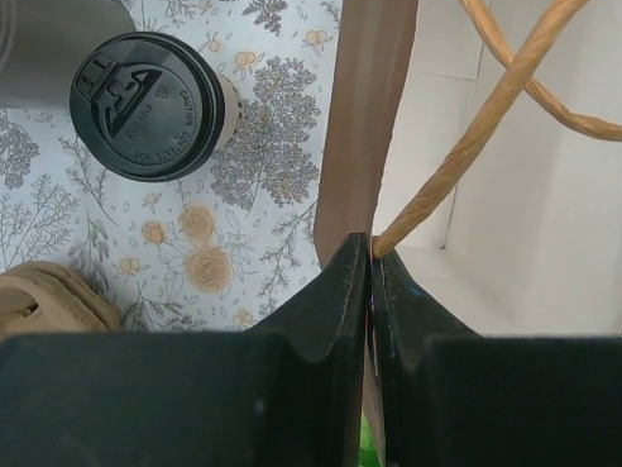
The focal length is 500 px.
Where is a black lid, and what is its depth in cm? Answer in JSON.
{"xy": [147, 98], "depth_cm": 28.9}
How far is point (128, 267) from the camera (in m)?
0.42
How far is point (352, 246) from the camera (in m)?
0.13
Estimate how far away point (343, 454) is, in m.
0.07
